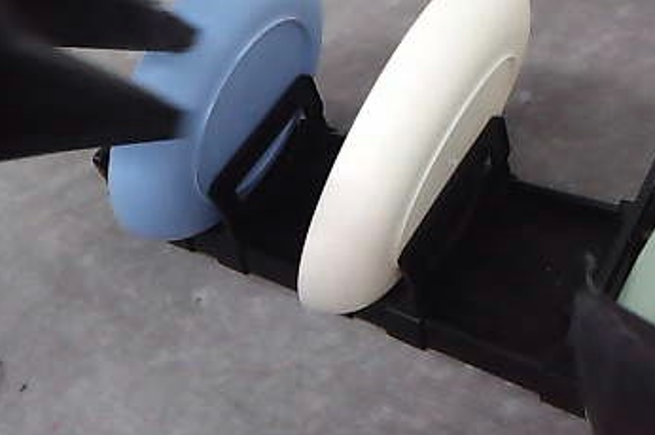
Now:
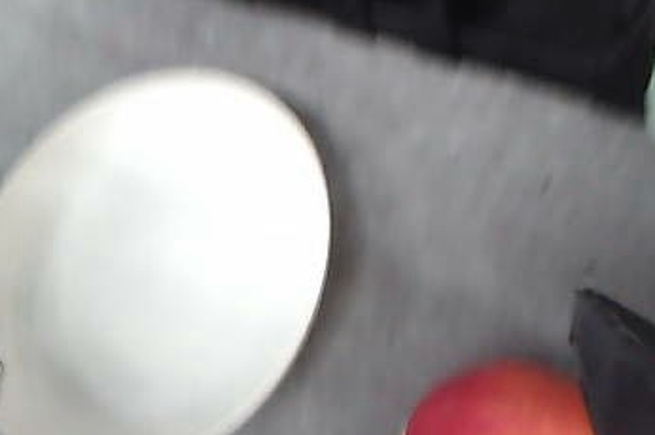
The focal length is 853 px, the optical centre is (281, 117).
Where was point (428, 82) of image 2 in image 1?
[398, 361]
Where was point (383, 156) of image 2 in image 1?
[353, 429]
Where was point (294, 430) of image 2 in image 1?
out of view
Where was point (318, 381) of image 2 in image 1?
out of view
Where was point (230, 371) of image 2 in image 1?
out of view
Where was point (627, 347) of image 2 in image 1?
on the gripper
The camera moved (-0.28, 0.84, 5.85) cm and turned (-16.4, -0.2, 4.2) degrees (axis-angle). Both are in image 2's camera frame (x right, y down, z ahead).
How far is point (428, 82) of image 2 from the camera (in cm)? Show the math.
In image 1: (398, 361)
Lens distortion: small
With the camera's turn undone = (398, 361) rotated by (16.4, 0.2, -4.2) degrees = (405, 102)
Shift in x = 405 - 428 = -23 px
Pixels from centre = 405 - 281 = 124 px
Depth = (focal length · move right - pixels from centre · move ahead) / shift = (853 · (-0.28) - 124 · 5.85) / (-23) = (-238.84 - 725.4) / (-23) = -964.24 / (-23) = 41.9 cm
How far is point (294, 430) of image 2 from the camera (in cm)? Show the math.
In image 1: out of view, so can't triangulate
Estimated depth ≈ 36.7 cm
